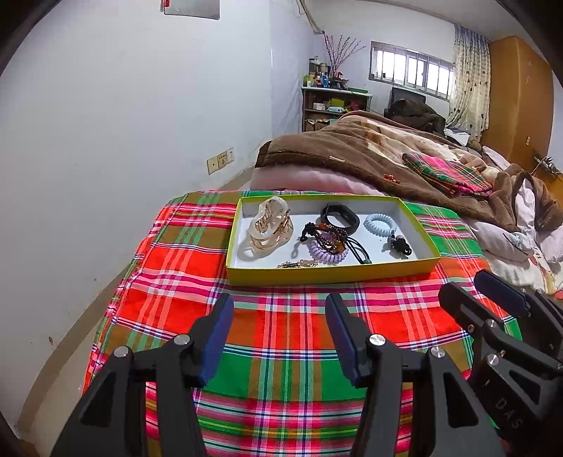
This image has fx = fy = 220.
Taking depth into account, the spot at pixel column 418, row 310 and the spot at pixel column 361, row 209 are 0.200 metres apart.
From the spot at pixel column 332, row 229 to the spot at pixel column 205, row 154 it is 1.048 metres.
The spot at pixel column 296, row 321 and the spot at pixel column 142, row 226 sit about 0.926 metres from each other.
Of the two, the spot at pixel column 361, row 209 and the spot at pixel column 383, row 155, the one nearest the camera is the spot at pixel column 361, row 209.
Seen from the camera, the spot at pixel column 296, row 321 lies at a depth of 0.215 metres.
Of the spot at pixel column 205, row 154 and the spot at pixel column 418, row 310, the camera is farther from the spot at pixel column 205, row 154.
